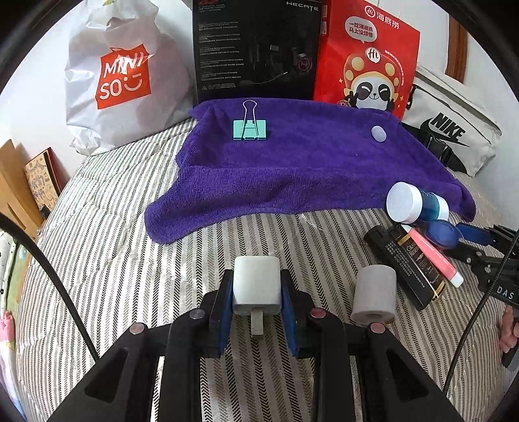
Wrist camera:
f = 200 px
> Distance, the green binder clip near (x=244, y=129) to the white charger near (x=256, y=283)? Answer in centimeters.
19.9 centimeters
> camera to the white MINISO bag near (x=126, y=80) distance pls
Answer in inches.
6.5 inches
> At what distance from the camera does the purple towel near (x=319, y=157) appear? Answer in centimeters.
21.3 centimeters
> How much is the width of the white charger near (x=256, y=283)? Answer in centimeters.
2.5 centimeters
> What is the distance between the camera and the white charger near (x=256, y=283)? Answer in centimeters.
10.0 centimeters
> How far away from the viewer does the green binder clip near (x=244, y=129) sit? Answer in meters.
0.230 meters
